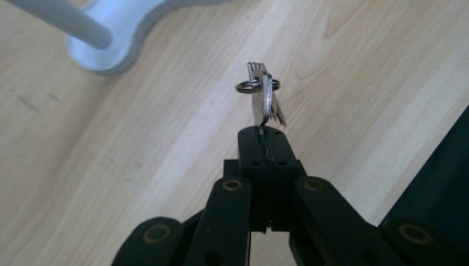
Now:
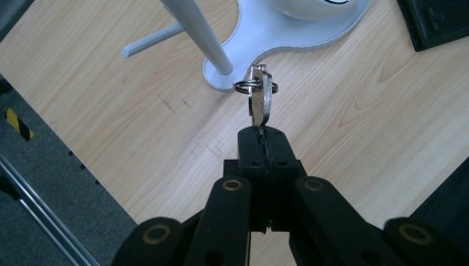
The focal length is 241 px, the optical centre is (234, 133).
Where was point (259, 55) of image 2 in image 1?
[149, 14]
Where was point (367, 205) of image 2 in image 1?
hidden
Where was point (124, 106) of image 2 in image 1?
out of view
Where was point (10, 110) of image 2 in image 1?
out of view
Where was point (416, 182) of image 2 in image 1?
[387, 173]
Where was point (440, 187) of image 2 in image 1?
[418, 176]
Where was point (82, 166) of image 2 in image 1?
hidden
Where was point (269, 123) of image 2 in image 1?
[178, 114]
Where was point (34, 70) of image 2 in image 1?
out of view
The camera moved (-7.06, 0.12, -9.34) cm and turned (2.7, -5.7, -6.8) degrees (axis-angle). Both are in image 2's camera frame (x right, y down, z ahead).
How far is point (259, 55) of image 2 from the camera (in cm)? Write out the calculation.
In image 1: (149, 14)
Lens distortion: small
With the camera's turn undone = (149, 14) rotated by (-2.7, 5.7, 6.8) degrees = (190, 23)
Disparity in x = 190 − 259 = -69 px
Pixels from centre = 190 − 234 = -44 px
Depth = (focal length × move right − pixels from centre × move ahead) ÷ disparity = (241 × (-7.06) − (-44) × (-9.34)) ÷ (-69) = (-1701.46 − 410.96) ÷ (-69) = -2112.42 ÷ (-69) = 30.6 cm
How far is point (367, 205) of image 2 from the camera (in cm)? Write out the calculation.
In image 1: hidden, so can't triangulate
Depth ≈ 28.4 cm
